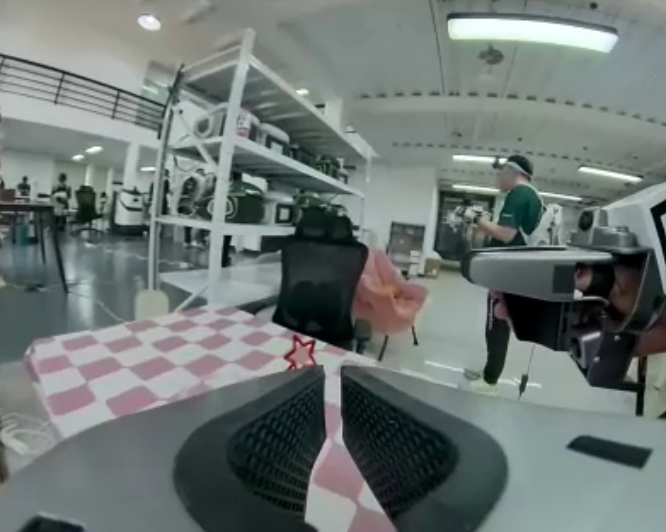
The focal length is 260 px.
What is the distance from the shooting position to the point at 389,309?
6.939ft

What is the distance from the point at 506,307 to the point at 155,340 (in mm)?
723

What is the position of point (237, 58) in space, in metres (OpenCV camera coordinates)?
(-0.483, -1.019, 1.001)

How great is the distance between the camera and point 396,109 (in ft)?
9.771

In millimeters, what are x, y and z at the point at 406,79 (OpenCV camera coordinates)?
(869, -2184, 2506)

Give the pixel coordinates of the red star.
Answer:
(300,352)

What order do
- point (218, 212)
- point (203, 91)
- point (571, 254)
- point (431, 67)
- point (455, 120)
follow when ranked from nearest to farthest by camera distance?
point (571, 254) → point (218, 212) → point (203, 91) → point (431, 67) → point (455, 120)

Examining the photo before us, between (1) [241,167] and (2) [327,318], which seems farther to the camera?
(1) [241,167]

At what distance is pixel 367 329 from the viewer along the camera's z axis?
1.179 meters

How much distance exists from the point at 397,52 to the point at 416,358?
117.86 inches

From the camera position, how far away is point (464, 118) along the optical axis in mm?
3145

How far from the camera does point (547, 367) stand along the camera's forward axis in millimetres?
2009

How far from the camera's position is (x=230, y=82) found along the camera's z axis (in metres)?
1.221

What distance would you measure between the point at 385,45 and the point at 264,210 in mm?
2041

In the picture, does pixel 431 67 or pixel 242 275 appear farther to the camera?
pixel 431 67

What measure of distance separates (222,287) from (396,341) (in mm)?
1793

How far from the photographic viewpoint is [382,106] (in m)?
3.027

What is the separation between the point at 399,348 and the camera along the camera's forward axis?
7.912 feet
